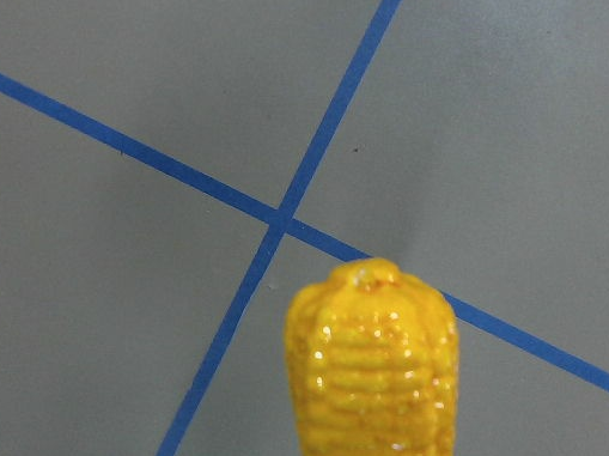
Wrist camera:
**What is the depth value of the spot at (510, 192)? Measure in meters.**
0.318

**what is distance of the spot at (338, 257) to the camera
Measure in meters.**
0.327

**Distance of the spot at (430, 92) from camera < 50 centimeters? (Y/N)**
Y.

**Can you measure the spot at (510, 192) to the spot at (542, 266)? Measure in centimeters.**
4.8

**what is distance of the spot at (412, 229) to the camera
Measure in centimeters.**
32.3

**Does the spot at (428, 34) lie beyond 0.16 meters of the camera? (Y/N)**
Y.

